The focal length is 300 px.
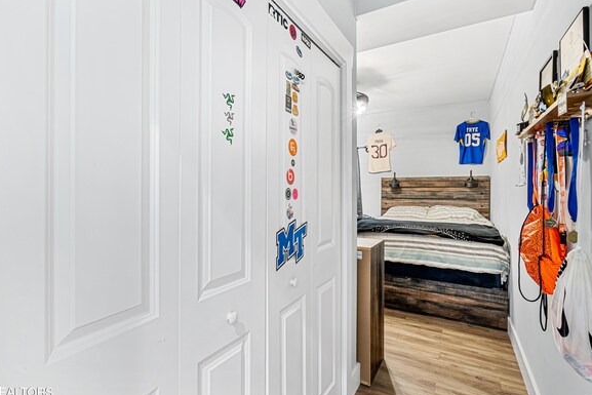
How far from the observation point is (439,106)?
5.04m

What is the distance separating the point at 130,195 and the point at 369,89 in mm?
4184

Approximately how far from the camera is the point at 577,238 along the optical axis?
1115mm

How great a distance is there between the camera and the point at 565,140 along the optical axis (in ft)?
3.91

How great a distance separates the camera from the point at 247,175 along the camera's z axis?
39.2 inches

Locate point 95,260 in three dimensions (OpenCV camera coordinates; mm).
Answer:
(-390, 121, 569)

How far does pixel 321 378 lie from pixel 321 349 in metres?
0.15

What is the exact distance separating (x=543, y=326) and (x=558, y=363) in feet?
0.75

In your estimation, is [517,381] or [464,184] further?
[464,184]

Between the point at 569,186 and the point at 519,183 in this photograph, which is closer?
the point at 569,186

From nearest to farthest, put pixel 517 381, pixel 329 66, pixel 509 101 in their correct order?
pixel 329 66
pixel 517 381
pixel 509 101

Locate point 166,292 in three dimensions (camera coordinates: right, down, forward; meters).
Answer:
(-0.31, 0.23, 0.71)

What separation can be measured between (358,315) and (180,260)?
5.21 feet

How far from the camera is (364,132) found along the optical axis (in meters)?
5.72

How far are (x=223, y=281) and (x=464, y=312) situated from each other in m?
2.90

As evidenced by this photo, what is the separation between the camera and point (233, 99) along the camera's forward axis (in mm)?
930

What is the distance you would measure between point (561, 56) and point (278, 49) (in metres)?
1.19

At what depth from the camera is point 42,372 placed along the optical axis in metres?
0.49

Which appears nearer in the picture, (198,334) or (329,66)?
(198,334)

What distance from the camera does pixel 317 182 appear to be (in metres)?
1.49

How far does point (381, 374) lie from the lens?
2.11 meters

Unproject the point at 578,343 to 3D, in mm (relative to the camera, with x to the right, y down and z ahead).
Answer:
(888, 458, 961)

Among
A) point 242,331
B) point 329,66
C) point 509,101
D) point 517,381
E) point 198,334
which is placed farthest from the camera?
point 509,101
